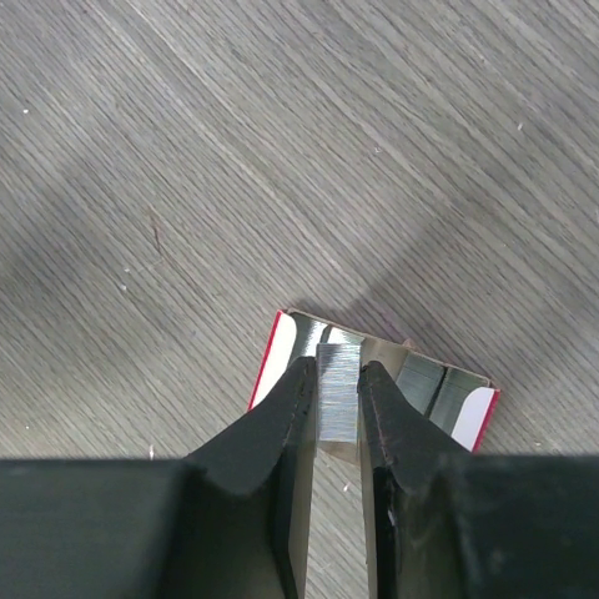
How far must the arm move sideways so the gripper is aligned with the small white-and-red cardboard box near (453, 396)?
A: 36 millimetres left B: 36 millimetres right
B

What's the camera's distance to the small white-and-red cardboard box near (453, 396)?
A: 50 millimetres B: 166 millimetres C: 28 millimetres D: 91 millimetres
B

